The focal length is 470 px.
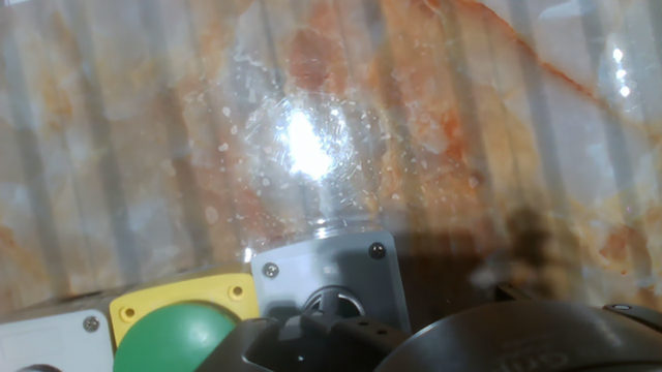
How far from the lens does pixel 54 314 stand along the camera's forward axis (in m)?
0.23

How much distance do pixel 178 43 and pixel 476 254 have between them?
0.23m

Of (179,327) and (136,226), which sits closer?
(179,327)

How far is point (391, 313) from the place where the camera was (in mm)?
221

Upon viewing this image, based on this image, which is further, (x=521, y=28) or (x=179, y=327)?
(x=521, y=28)

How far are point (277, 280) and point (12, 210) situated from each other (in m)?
0.19

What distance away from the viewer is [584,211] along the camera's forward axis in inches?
11.82

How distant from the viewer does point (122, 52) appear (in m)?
0.29

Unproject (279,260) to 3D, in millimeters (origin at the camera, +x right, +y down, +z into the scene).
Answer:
(-27, 35, 222)

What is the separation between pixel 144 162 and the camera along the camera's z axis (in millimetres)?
291

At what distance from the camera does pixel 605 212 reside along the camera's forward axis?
301 millimetres

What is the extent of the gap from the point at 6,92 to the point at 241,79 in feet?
0.47

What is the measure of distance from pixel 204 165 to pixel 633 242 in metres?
0.28

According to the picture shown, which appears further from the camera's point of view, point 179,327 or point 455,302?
point 455,302

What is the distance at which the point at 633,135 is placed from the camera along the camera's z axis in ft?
0.99

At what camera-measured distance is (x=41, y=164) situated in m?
0.29

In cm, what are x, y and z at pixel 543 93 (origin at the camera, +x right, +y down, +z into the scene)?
(13.2, -6.0, 30.0)

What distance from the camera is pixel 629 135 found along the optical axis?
30.1 cm

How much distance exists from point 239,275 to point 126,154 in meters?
0.12

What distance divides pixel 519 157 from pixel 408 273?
0.337 feet

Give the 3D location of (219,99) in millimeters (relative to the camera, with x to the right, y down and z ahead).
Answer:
(-74, -55, 293)
